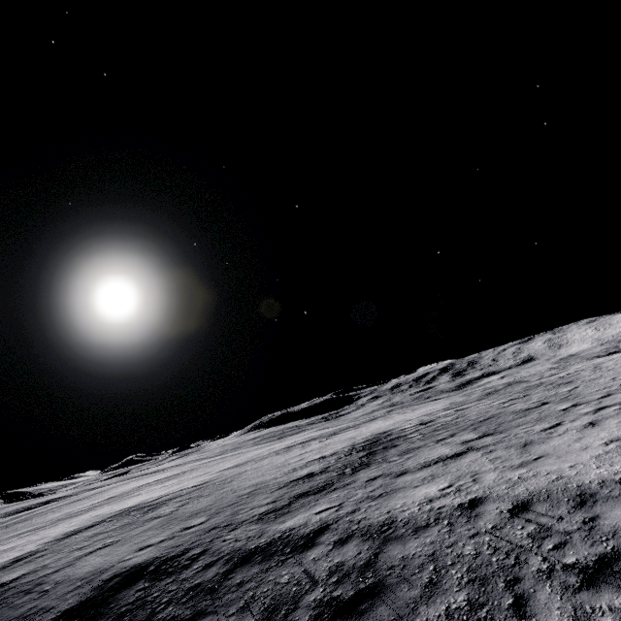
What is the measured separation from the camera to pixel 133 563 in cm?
1070

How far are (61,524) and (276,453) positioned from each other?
17777 millimetres

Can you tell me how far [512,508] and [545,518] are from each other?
2.23 ft

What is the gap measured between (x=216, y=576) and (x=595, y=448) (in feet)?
34.0

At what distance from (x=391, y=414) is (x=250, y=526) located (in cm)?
2906

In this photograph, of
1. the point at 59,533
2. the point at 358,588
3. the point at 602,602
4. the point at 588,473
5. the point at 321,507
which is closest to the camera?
the point at 602,602

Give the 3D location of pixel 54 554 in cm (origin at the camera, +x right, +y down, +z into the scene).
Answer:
(-1267, 1210, 1539)

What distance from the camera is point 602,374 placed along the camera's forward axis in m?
18.3

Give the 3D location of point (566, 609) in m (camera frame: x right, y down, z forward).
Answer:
(3.51, 4.11, 4.26)

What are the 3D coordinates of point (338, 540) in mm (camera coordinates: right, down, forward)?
(694, 5787, 7797)

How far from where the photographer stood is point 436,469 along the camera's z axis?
1038cm

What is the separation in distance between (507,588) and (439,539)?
1.73 meters

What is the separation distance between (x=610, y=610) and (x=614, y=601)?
175 mm

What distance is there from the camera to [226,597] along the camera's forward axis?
725cm

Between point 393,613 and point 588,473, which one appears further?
point 588,473

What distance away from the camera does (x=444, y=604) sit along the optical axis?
5.04 m

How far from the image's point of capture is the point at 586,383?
1653 centimetres

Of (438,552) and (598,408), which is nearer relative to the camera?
(438,552)

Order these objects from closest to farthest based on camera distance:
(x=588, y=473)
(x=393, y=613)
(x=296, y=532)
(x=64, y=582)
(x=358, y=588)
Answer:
(x=393, y=613)
(x=358, y=588)
(x=588, y=473)
(x=296, y=532)
(x=64, y=582)

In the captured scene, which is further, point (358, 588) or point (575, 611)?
point (358, 588)

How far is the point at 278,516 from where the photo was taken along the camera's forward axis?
10750 millimetres

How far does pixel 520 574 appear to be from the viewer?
5.05 meters

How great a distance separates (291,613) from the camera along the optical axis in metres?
6.06
